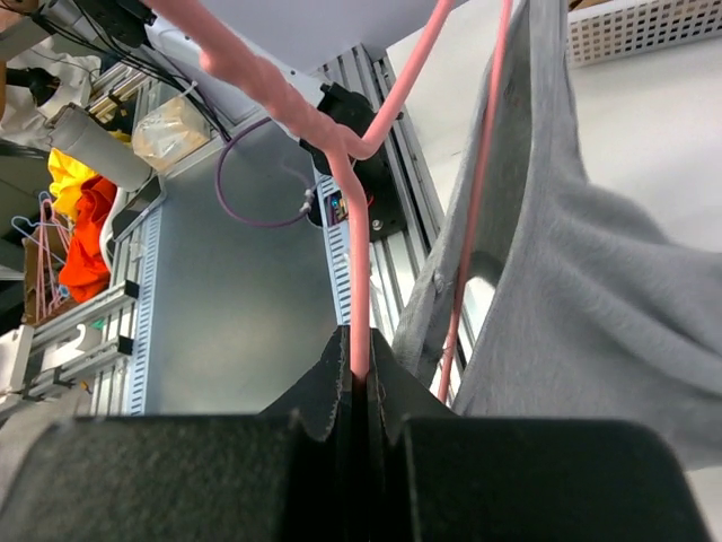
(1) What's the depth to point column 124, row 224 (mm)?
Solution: 886
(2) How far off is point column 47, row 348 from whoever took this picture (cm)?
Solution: 82.6
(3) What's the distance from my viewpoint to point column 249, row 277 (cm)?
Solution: 66.3
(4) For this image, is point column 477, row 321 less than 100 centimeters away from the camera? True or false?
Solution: True.
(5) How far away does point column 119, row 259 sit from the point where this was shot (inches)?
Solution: 33.5
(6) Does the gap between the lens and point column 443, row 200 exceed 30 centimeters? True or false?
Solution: True.
